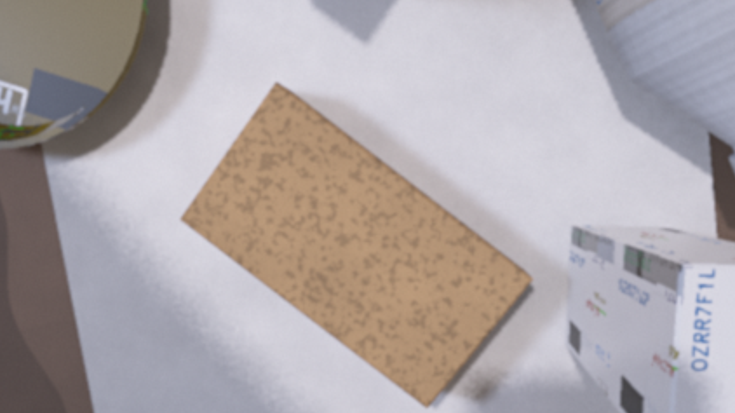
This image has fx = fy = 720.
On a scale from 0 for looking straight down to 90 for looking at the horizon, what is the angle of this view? approx. 6°
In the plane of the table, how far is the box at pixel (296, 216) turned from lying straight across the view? approx. 37°
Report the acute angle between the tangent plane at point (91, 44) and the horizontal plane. approx. 0°
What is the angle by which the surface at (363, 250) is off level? approx. 0°
